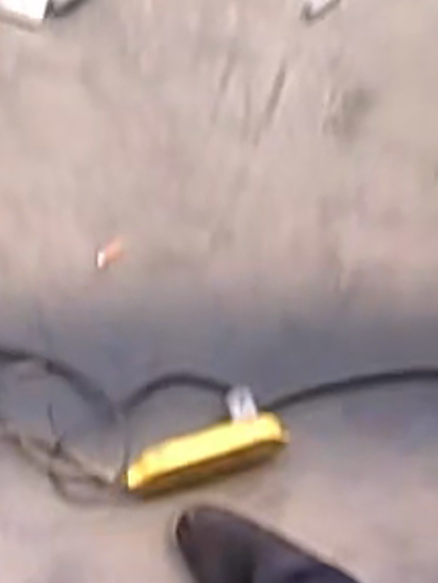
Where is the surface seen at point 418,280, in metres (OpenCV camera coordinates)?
(0.244, -0.012, 1.427)

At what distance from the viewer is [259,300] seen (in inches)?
55.17

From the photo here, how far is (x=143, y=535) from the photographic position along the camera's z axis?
137.9 centimetres

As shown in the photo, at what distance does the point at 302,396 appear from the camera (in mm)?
1403

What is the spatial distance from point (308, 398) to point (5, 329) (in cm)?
37.8

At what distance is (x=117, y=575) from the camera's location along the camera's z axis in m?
1.380

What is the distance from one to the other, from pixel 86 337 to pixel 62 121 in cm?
25.4

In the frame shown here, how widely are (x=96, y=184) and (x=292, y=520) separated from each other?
1.529ft

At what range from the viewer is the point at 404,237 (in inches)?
56.16

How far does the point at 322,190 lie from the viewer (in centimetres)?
141.9

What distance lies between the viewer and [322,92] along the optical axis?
142.2cm

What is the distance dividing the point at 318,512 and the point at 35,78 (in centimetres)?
61.3

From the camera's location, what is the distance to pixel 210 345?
1398mm

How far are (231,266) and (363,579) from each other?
0.410 meters

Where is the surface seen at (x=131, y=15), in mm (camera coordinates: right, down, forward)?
(-103, -318, 1402)

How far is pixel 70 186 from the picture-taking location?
1.398 meters

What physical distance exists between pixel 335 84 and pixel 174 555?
1.957 ft

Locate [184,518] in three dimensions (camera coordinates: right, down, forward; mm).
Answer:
(-42, 274, 1375)
